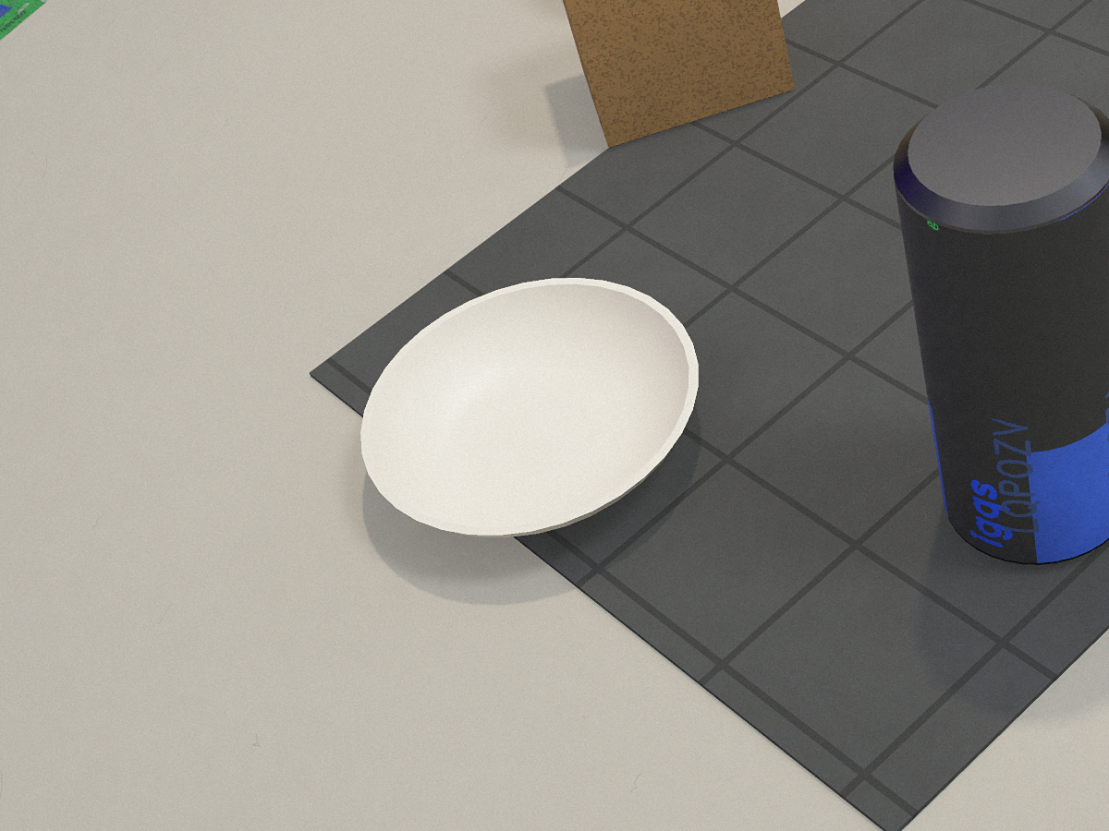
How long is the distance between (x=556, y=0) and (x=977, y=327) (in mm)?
374

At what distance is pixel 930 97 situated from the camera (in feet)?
2.19

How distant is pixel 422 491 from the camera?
22.89 inches

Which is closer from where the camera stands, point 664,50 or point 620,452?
point 620,452

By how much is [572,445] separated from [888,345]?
0.11 meters

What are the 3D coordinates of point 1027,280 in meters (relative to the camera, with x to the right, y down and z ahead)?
(0.112, -0.032, 0.435)

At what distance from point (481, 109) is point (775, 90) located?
121 millimetres

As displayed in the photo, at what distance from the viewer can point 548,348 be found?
0.62 metres

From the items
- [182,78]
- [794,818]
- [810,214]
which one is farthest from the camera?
[182,78]

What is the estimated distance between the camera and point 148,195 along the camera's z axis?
753 mm

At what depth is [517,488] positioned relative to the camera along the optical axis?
22.89 inches

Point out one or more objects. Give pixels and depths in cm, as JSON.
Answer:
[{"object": "bowl", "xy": [530, 407], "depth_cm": 60.5}]

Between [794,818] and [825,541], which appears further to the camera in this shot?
[825,541]

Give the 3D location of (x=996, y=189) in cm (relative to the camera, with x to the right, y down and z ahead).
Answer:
(10.3, -5.3, 42.8)

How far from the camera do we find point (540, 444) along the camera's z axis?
0.59 m

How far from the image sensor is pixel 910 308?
598mm

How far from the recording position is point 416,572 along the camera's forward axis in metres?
0.58

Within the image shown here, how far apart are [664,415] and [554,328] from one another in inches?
2.38
